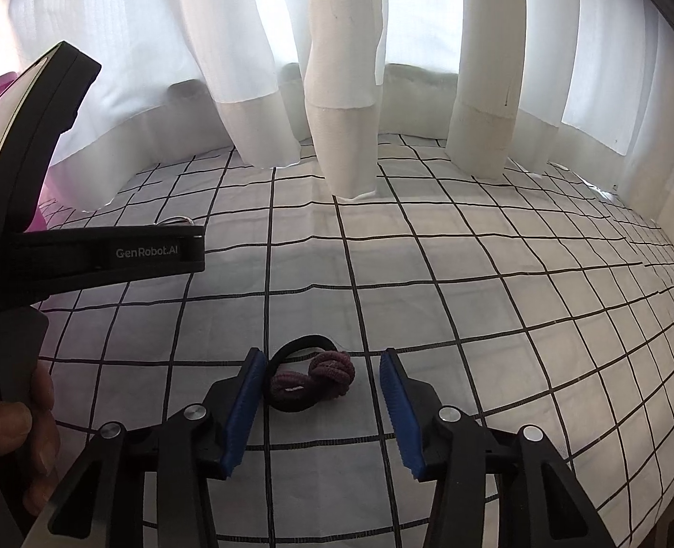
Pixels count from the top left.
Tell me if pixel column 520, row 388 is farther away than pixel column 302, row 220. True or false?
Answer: False
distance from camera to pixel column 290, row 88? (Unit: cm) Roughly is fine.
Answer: 25 centimetres
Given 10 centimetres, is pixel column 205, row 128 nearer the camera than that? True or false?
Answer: False
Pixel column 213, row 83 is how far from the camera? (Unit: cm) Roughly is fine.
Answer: 19 centimetres
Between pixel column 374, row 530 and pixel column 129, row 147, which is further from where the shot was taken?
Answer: Pixel column 129, row 147
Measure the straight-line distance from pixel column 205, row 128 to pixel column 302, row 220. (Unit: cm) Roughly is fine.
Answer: 18 centimetres
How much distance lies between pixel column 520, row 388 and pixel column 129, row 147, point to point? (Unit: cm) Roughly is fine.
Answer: 39 centimetres
